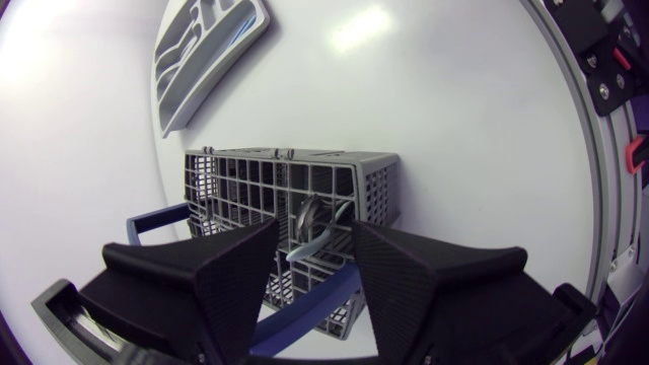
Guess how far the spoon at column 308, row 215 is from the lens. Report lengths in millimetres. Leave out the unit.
143
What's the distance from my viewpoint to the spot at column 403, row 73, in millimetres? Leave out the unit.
214
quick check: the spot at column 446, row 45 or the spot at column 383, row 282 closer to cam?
spot at column 383, row 282
